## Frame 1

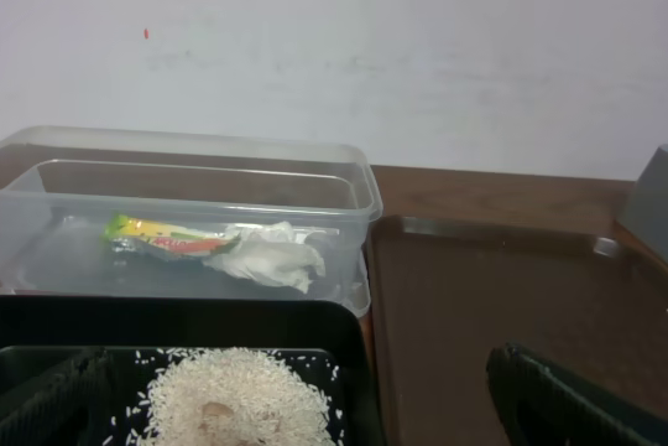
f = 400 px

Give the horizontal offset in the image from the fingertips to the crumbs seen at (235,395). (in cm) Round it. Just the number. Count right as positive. -4
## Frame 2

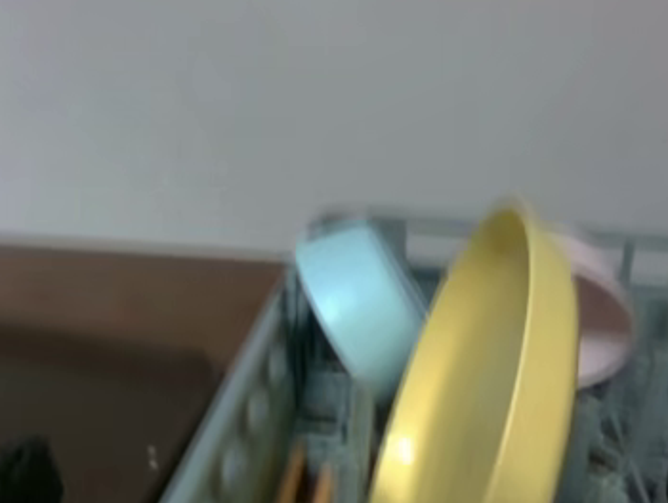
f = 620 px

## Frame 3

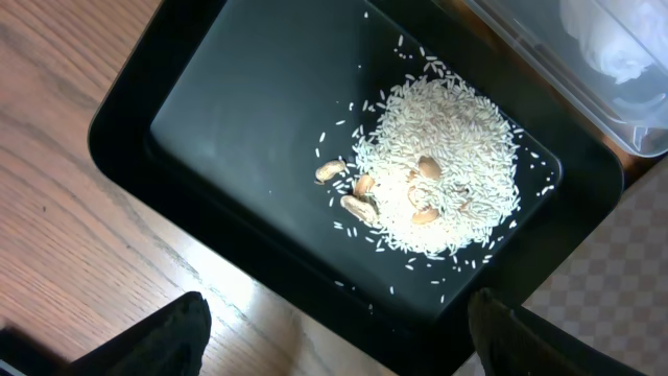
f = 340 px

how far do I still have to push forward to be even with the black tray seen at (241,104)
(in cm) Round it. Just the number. 16
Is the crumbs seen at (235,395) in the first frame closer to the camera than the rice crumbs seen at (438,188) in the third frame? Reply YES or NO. NO
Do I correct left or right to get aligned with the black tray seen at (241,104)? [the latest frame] left
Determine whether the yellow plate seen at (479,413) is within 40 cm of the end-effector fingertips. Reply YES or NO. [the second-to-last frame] YES
